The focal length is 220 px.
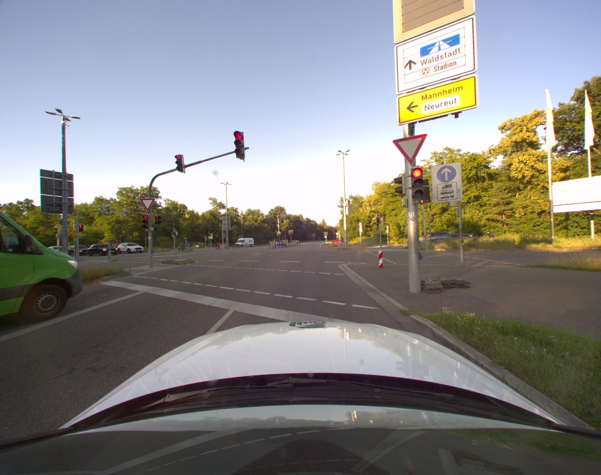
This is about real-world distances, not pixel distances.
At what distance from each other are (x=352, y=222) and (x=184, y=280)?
56961mm

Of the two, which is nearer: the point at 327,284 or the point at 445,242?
the point at 327,284

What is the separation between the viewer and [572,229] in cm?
2919

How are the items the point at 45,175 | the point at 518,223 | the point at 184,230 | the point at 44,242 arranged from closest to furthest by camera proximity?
the point at 44,242 < the point at 45,175 < the point at 518,223 < the point at 184,230

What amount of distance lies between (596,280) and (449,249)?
459 inches

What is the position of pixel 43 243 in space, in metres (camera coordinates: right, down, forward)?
(-5.09, 0.15, 4.37)

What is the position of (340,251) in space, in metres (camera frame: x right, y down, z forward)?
(3.38, 1.41, 20.98)

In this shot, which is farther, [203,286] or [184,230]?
[184,230]

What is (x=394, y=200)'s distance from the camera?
50.5m

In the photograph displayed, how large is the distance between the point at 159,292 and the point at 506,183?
5667cm

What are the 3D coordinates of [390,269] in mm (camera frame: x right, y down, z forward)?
(3724, 1413, 9731)

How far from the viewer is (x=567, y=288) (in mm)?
5431

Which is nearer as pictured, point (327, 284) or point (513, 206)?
point (327, 284)

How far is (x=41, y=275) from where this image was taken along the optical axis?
14.1ft

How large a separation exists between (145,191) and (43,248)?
259 ft

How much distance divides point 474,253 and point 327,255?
963 cm

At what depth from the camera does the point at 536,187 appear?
32430 millimetres

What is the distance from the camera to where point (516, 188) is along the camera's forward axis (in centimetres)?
3986

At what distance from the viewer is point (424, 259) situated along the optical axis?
41.9 feet

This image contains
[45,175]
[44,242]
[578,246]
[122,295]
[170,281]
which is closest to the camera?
[44,242]

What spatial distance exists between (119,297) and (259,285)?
3.79m

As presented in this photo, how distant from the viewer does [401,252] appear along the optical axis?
17.2 metres

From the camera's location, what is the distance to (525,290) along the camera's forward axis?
5.46 m
